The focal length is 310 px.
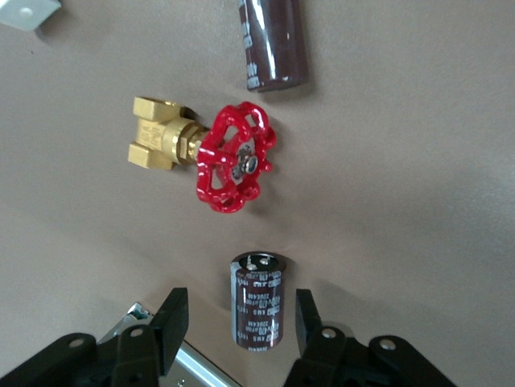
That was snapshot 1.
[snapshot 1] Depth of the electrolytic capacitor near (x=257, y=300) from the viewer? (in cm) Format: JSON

{"estimate_cm": 15.9}

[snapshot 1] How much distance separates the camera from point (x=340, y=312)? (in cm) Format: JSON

{"estimate_cm": 18.3}

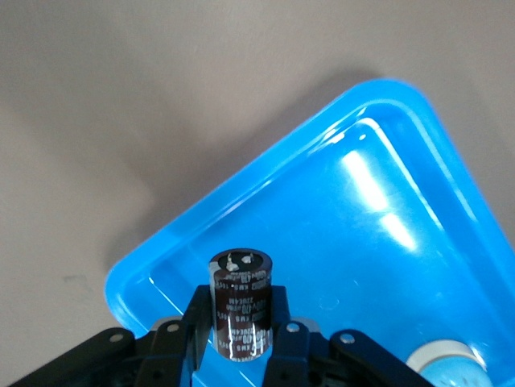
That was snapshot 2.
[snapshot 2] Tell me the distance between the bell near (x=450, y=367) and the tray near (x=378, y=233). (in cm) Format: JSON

{"estimate_cm": 13.3}

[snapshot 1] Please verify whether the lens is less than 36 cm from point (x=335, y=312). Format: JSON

{"estimate": true}

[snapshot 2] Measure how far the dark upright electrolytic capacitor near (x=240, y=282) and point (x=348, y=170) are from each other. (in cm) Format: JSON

{"estimate_cm": 12.9}

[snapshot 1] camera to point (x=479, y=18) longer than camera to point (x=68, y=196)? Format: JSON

{"estimate": false}

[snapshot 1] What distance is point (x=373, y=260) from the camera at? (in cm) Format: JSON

{"estimate_cm": 17.1}

